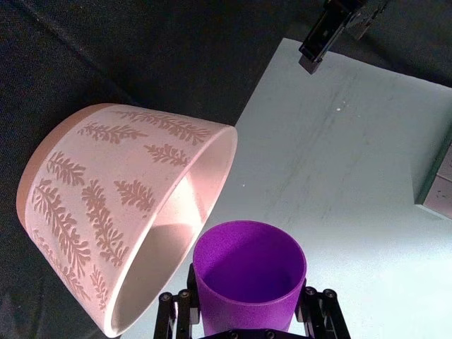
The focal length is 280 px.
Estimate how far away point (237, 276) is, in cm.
16.2
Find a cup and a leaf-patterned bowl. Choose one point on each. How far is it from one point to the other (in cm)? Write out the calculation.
Cup: pixel (248, 263), depth ≈ 16.1 cm
Leaf-patterned bowl: pixel (105, 183), depth ≈ 11.7 cm
Difference in the image plane ≈ 8.0 cm
Depth difference = 16.1 - 11.7 = 4.4 cm
Total distance = √(difference in the image plane² + depth difference²) = √(8.0² + 4.4²) = 9.1 cm
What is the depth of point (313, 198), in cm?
76.6
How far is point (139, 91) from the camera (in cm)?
19.1
